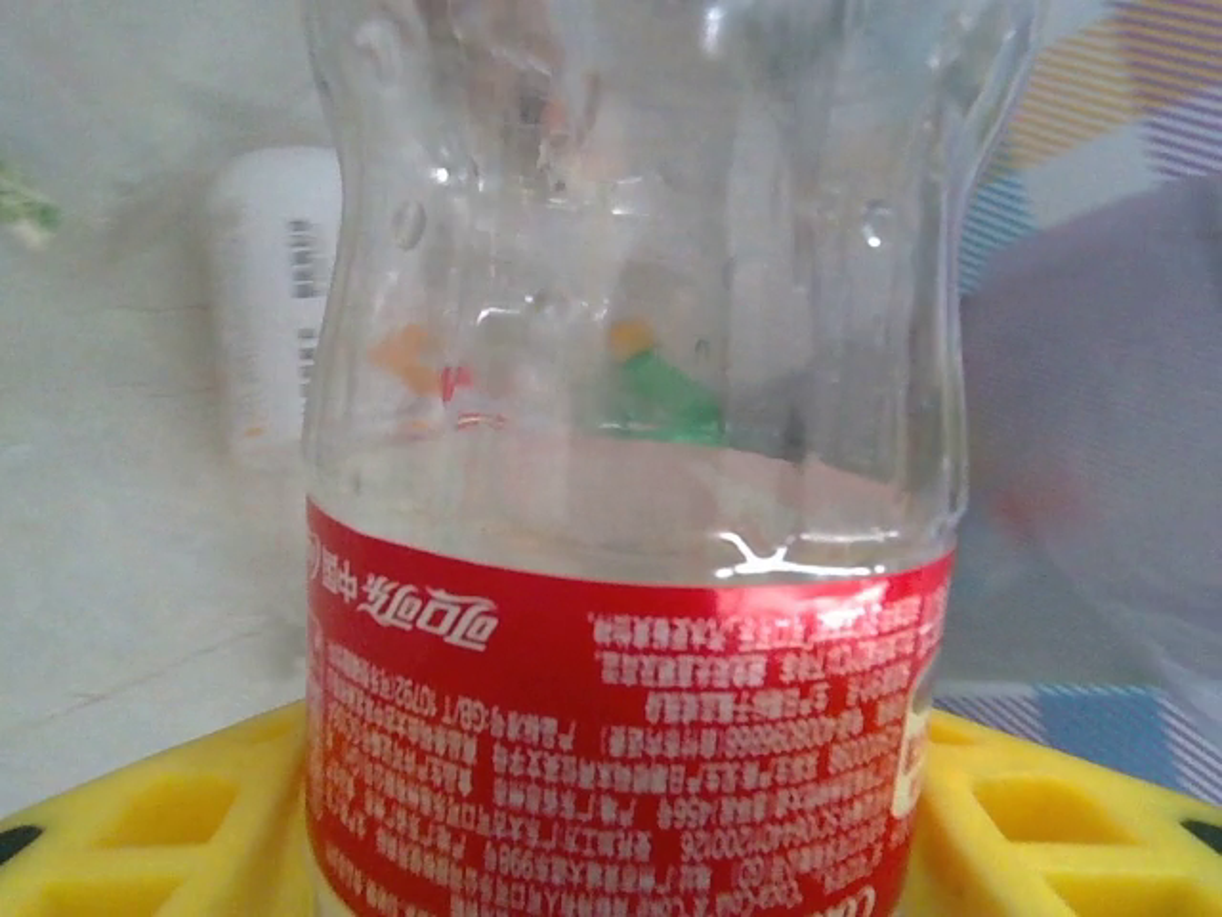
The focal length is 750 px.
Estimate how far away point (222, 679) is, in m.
0.253
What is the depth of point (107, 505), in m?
0.239
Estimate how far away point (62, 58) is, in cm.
25.8
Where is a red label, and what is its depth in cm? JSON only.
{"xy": [545, 746], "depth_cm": 5.3}
